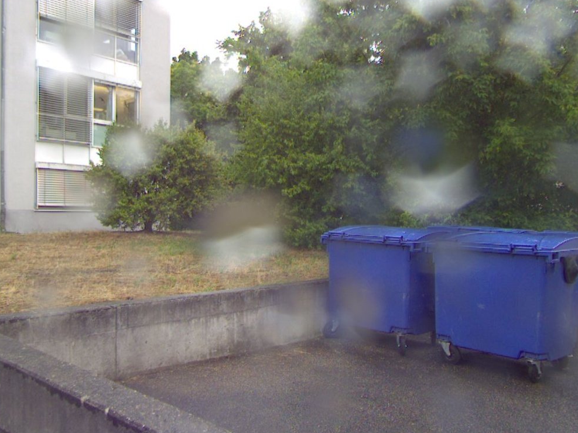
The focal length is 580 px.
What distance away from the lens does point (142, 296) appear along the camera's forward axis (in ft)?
16.8

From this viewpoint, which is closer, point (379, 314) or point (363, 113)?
point (379, 314)

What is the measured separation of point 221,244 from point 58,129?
930 cm

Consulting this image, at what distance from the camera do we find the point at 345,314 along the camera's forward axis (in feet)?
22.6

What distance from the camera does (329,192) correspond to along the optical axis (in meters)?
12.5

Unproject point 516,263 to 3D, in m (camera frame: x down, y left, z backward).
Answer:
(0.42, -2.07, -5.77)

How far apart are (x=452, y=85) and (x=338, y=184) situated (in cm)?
264

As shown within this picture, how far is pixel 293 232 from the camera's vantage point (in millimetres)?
11792

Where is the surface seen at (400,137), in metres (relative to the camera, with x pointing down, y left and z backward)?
(-1.48, -2.13, -11.82)

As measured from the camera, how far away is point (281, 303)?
663 centimetres

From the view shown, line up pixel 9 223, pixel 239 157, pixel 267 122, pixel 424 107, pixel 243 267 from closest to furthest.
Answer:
1. pixel 243 267
2. pixel 424 107
3. pixel 267 122
4. pixel 239 157
5. pixel 9 223

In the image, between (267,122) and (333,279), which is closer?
(333,279)

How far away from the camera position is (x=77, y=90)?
1905 cm

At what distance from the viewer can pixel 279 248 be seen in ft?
35.2

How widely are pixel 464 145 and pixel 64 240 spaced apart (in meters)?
8.61

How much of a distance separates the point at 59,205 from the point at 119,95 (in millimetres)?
7217

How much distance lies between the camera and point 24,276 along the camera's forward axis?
629cm

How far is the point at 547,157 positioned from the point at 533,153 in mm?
2361

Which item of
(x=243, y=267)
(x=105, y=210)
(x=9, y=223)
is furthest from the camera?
(x=9, y=223)

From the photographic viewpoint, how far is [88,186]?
16208 mm

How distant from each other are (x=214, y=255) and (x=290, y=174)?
305 cm

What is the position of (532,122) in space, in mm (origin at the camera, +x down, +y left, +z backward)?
(-1593, -4221, -11054)

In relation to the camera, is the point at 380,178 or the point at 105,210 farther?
the point at 105,210
